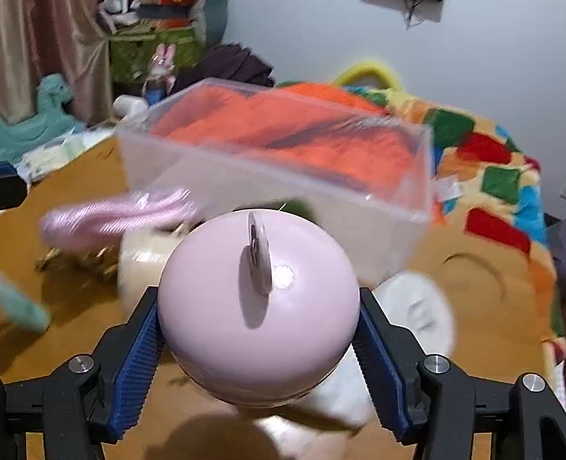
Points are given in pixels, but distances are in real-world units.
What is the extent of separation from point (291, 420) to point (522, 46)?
187.9cm

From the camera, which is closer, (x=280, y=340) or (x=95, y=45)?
(x=280, y=340)

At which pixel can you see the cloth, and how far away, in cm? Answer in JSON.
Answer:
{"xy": [124, 213], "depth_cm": 21.3}

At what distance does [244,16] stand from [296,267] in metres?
2.02

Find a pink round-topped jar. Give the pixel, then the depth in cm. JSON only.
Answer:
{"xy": [259, 302], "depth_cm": 8.6}

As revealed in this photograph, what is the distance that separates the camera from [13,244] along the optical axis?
0.814 feet

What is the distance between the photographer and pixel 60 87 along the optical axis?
1.50 metres

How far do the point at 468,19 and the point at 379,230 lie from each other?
67.03 inches

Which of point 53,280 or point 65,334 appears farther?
point 53,280

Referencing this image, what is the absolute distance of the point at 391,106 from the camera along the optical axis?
1025mm

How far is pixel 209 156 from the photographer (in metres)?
0.24

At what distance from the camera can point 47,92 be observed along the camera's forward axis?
1440mm

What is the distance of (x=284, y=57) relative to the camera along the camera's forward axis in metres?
1.79

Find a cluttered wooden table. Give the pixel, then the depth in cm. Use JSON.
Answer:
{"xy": [479, 273], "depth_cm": 29.3}

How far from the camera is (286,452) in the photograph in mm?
166

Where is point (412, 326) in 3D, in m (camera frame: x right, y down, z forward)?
(0.078, 0.058, 0.195)

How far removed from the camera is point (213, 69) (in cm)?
103.0

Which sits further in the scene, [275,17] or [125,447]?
[275,17]

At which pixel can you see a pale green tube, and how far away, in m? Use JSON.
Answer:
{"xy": [4, 297], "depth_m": 0.154}

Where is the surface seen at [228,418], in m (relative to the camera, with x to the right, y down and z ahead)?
(-0.029, 0.108, 0.178)

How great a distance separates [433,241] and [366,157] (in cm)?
11.3
